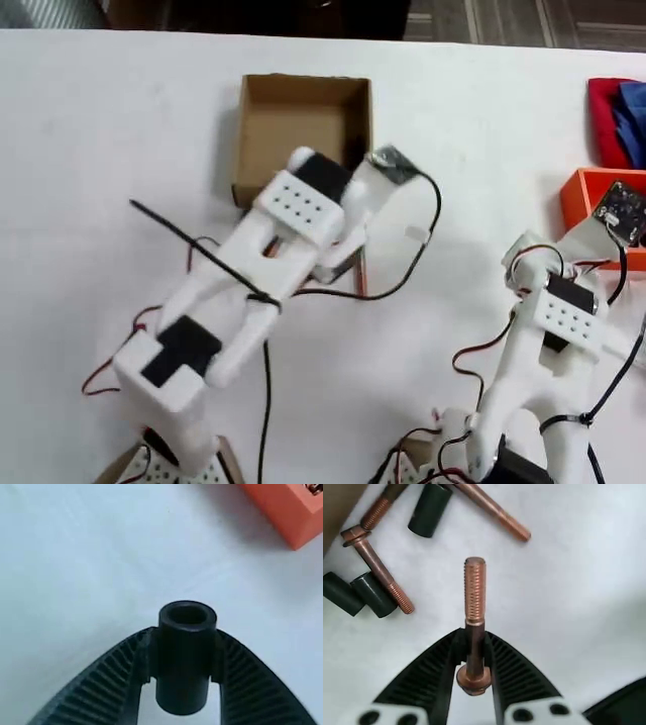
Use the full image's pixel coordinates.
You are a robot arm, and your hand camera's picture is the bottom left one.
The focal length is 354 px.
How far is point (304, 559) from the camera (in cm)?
18.9
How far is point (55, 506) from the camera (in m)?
0.218
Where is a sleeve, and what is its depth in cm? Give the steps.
Pixel: (186, 670)
Endpoints: (179, 715), (190, 601)
Apparent span = √((190 - 179)² + (715 - 601)²) = 115 px
Actual span ≈ 4.3 cm
Depth = focal length · actual span / apparent span = 354 · 4.3 / 115 = 13.2 cm
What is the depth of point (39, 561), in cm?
21.2
